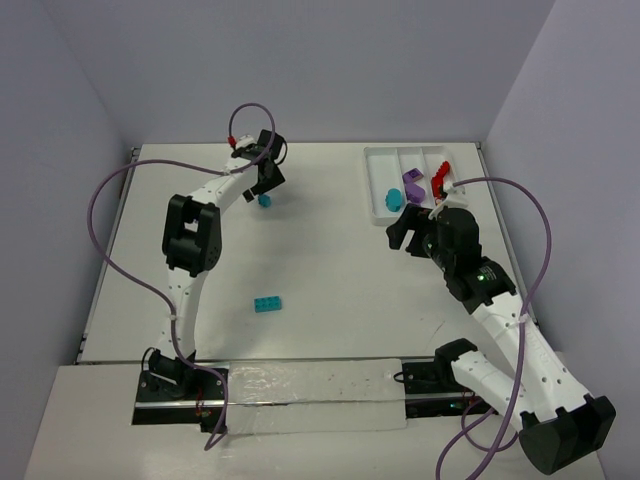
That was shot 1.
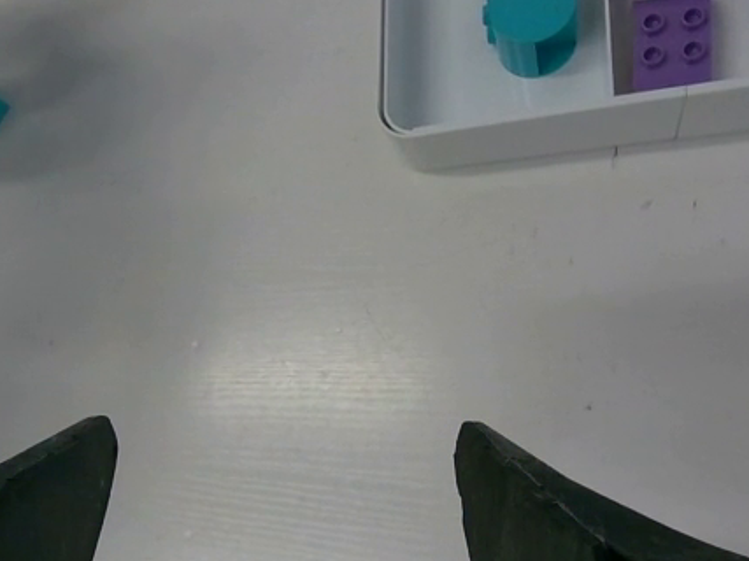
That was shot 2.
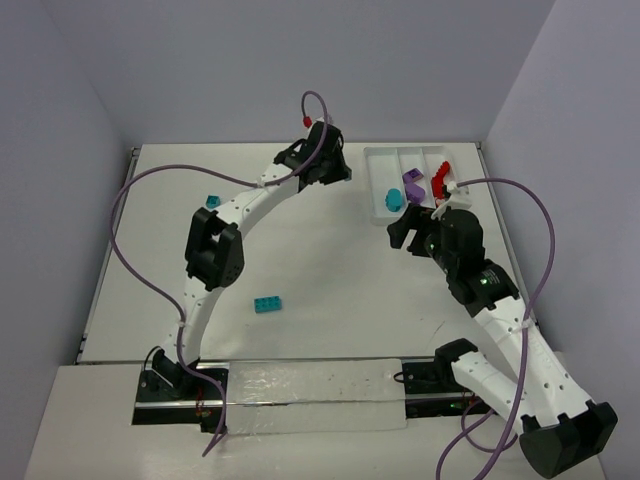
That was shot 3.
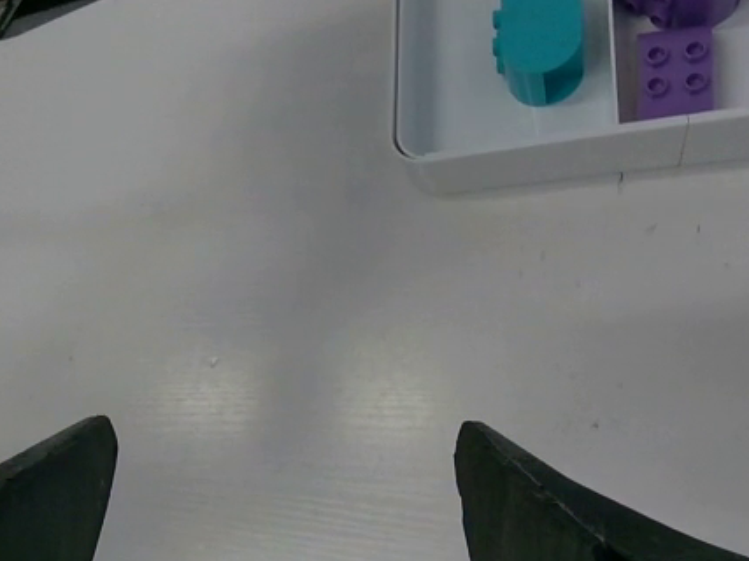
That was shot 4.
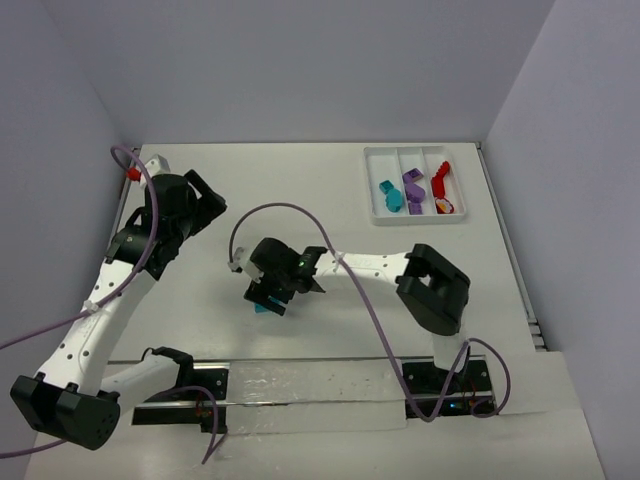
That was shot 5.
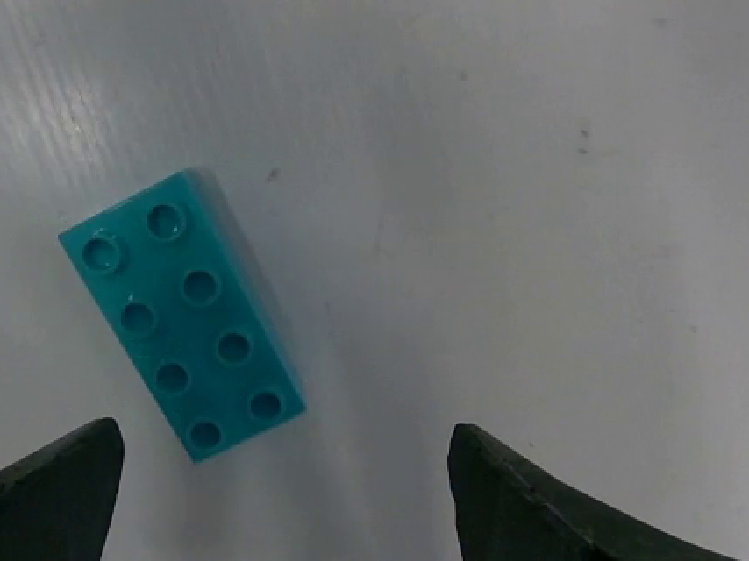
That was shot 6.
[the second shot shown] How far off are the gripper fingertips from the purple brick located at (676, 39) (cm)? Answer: 28 centimeters
